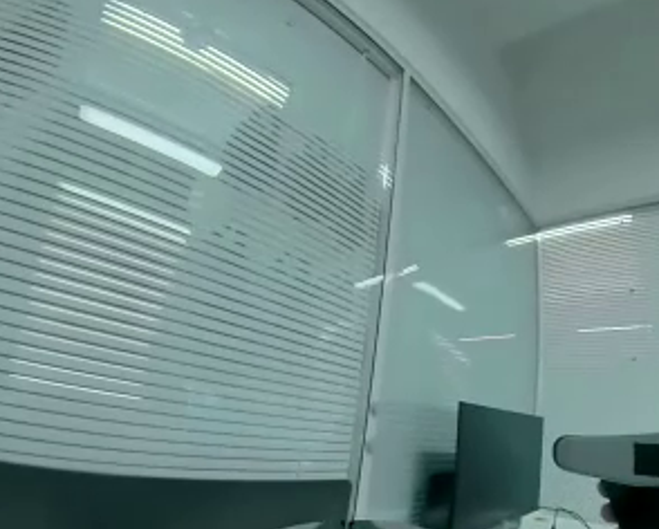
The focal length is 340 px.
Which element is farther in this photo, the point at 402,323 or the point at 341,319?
the point at 402,323

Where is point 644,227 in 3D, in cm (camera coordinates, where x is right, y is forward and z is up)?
(159.9, 141.1, 29.1)

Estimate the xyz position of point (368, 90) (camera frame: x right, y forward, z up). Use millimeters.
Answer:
(118, 1066, 552)

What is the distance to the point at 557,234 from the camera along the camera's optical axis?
1760 mm

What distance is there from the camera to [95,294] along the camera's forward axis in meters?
0.466

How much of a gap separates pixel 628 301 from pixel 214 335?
1837mm

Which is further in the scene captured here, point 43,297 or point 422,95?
point 422,95

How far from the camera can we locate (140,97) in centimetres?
59.2

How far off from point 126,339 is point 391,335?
2.018 ft

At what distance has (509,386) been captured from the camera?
1278mm

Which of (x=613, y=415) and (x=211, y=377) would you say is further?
(x=613, y=415)

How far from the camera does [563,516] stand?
3.497 ft

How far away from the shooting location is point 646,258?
1.352 meters

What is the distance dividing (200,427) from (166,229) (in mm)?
344

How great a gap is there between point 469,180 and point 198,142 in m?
1.110

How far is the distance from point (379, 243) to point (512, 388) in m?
0.946

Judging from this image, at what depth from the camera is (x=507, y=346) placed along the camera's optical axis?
4.313 ft

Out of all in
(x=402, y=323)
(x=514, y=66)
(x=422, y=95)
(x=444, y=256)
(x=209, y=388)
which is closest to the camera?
(x=209, y=388)

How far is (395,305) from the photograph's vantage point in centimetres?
89.3

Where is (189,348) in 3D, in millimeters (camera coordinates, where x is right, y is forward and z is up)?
(-238, 537, -133)

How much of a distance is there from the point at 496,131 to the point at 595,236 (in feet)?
2.538

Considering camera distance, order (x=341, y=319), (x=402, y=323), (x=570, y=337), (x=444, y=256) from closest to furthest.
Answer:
(x=341, y=319) → (x=402, y=323) → (x=444, y=256) → (x=570, y=337)

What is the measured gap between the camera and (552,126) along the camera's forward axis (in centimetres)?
194.3
